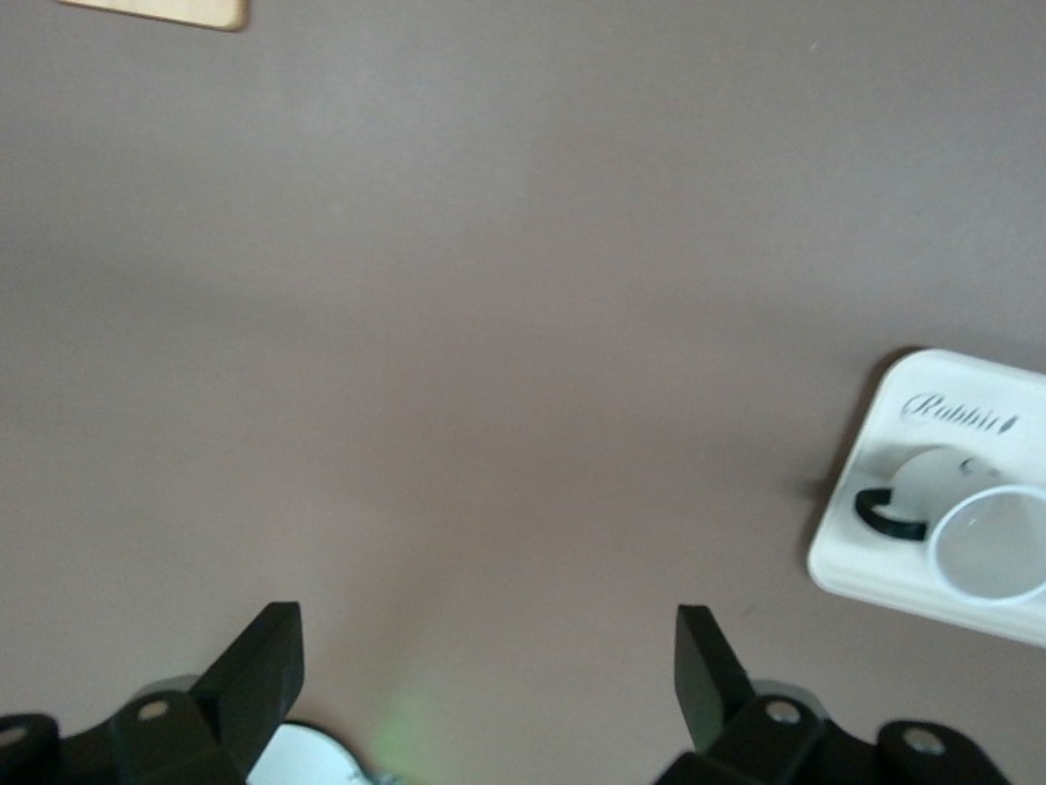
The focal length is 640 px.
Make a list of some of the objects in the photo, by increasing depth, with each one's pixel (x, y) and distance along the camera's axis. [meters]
- white round object: [1010, 550]; 0.478 m
- white tray: [996, 412]; 0.499 m
- white mug: [983, 530]; 0.507 m

